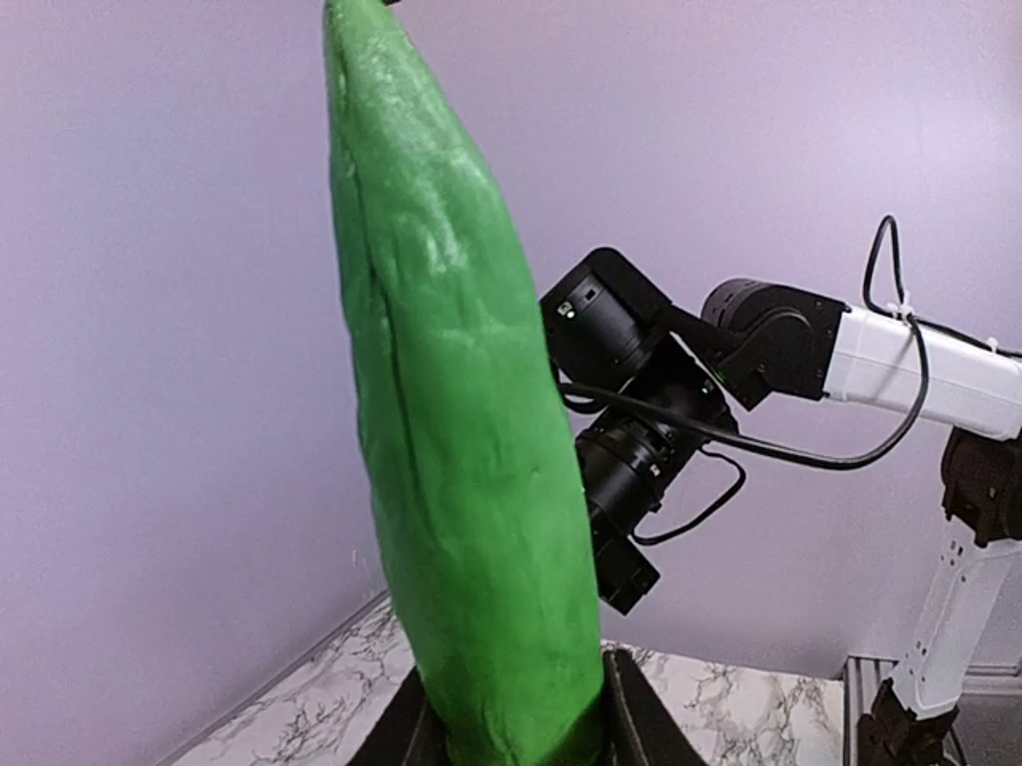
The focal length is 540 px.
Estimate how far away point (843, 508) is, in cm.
56.8
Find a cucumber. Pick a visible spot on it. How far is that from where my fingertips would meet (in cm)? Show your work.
Where the fingertips would meet: pixel (525, 673), depth ≈ 9.3 cm
Cucumber: pixel (455, 431), depth ≈ 5.9 cm
Ahead = object depth − fingertip depth = 5.9 − 9.3 = -3.4 cm
Right of the fingertips ≈ -0.8 cm
Down from the fingertips ≈ -4.9 cm
Total distance = √(ahead² + right² + down²) = √((-3.4)² + (-0.8)² + (-4.9)²) = 6.0 cm
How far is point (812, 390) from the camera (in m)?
0.260
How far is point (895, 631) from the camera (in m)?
0.563
